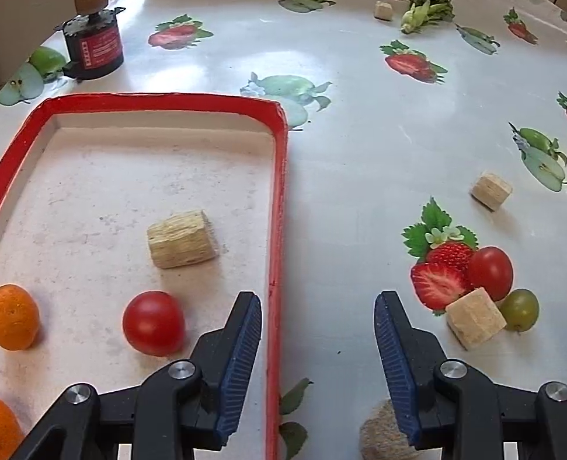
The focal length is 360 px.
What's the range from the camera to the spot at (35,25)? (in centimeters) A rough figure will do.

121 cm

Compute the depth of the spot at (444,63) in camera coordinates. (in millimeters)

364 mm

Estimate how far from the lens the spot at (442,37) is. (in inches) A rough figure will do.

16 in

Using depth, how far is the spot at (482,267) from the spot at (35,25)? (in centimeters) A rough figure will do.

194 cm

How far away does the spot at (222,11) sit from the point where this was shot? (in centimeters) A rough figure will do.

39 cm

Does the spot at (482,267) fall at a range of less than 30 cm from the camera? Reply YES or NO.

YES

